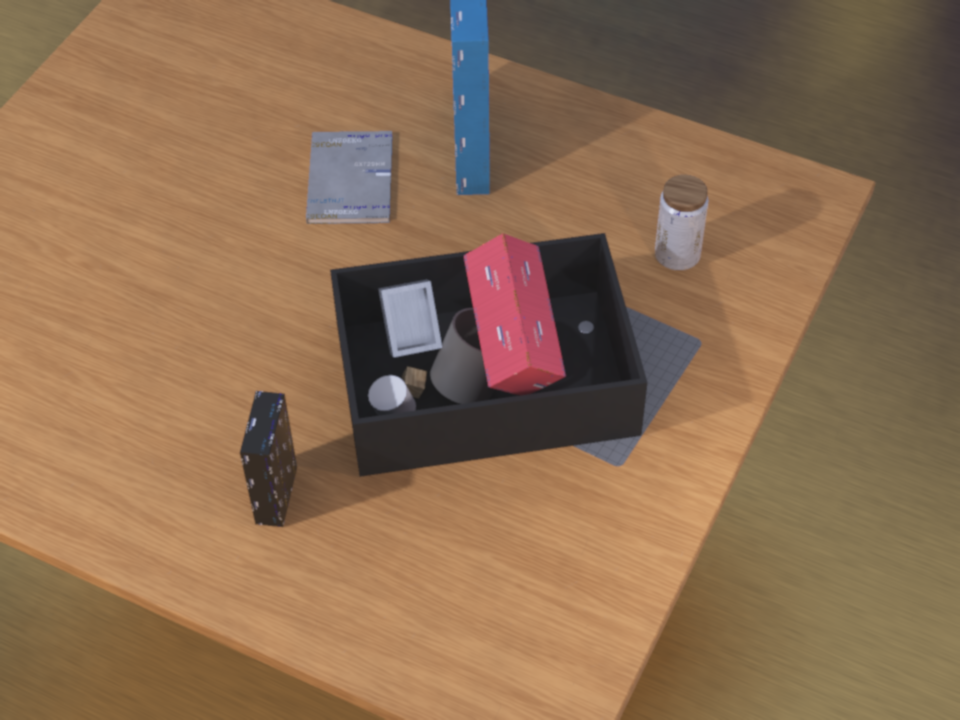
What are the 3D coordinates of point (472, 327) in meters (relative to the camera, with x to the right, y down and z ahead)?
(-0.010, -0.044, 2.296)

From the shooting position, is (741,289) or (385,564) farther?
(741,289)

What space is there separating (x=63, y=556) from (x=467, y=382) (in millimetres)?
566

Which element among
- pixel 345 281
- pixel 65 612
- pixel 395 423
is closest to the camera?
pixel 395 423

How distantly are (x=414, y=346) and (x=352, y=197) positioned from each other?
13.93 inches

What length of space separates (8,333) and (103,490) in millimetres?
313

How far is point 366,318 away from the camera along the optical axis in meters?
2.38

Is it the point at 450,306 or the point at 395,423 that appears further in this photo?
the point at 450,306

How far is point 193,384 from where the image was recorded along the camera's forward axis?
91.83 inches

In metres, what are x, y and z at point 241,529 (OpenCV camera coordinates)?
(-0.308, 0.219, 2.191)

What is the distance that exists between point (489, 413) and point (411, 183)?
1.713 ft

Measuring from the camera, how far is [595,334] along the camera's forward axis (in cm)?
237.4

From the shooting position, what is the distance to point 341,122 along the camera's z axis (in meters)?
2.64

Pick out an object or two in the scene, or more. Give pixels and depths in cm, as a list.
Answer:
- block (414, 381): 227.9 cm
- box (269, 458): 206.5 cm

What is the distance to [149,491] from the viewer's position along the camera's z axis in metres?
2.23

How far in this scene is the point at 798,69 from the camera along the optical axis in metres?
3.58

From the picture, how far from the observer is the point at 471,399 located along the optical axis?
2268 mm

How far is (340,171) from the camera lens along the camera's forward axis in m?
2.56
